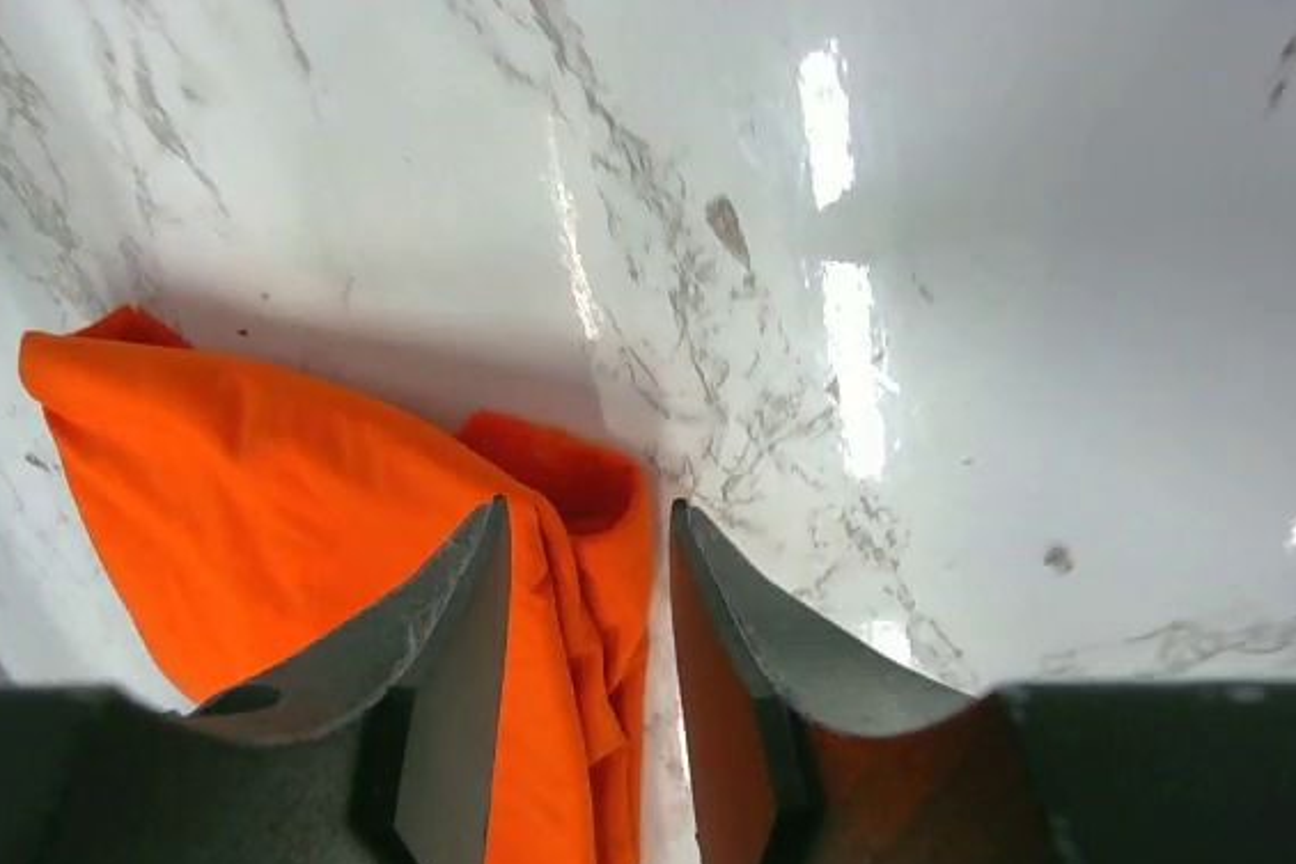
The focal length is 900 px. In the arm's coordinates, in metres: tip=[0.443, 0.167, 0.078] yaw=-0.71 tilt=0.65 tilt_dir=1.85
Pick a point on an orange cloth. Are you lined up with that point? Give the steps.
Orange cloth: pixel (260, 498)
Where the gripper would land if lowered vertically: (752, 368)
Error right in the image ≈ -0.138 m
Error up in the image ≈ -0.066 m
Image right, in the arm's axes = (cos(yaw), sin(yaw)) = (cos(-0.71), sin(-0.71)) = (0.758, -0.652)
Image up, in the arm's axes = (-sin(yaw), cos(yaw)) = (0.652, 0.758)
Move = error right × image right + error up × image up = -0.138 × (0.758, -0.652) + (-0.066) × (0.652, 0.758) = (-0.148, 0.040) m
Goal = tip + move = (0.443, 0.167) + (-0.148, 0.040) = (0.295, 0.207) m
Distance to move = √((-0.148)² + 0.040²) = 0.153 m
Lined up (within 0.02 m)? 0.153 ≥ 0.02, so no
